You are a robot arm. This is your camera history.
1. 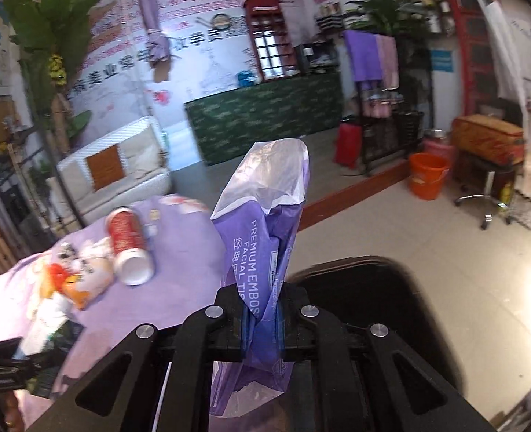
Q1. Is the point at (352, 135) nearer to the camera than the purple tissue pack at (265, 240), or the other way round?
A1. the purple tissue pack at (265, 240)

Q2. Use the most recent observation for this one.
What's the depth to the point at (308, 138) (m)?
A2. 2.52 m

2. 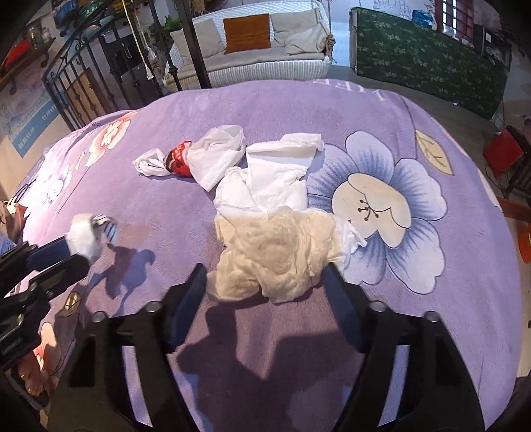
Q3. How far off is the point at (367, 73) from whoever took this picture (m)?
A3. 1.48 m

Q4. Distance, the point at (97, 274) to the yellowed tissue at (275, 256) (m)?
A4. 0.19 m

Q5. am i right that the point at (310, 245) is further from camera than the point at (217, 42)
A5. no

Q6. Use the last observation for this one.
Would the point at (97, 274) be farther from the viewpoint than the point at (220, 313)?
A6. yes

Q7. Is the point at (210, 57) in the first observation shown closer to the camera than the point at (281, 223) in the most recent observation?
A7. no

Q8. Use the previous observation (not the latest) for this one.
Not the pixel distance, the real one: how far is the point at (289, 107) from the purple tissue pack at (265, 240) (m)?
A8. 2.69 m

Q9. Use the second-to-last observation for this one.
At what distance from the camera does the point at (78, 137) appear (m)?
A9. 2.03 m

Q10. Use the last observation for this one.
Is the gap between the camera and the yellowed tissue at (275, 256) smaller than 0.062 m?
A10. no

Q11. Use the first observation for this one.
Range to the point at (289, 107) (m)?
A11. 2.44 m

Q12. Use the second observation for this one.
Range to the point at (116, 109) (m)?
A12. 0.83 m

